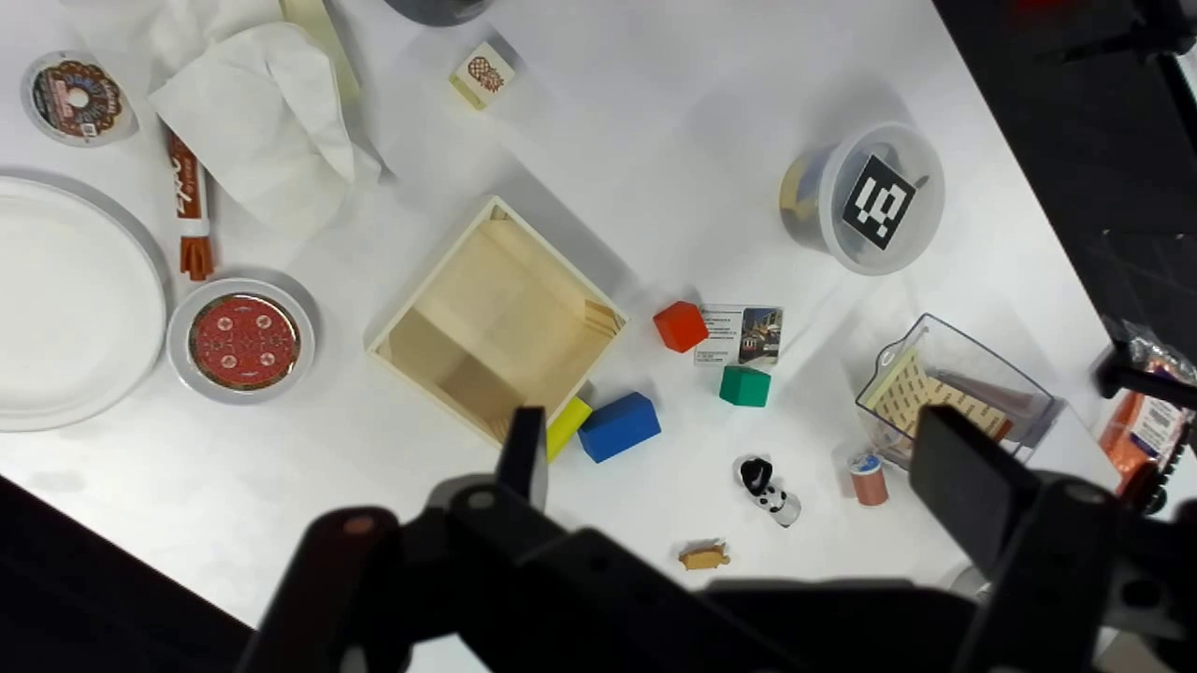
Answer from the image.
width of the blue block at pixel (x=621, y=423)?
0.038 meters

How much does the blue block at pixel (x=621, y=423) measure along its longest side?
0.064 meters

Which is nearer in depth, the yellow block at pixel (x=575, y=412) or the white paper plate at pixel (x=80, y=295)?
the white paper plate

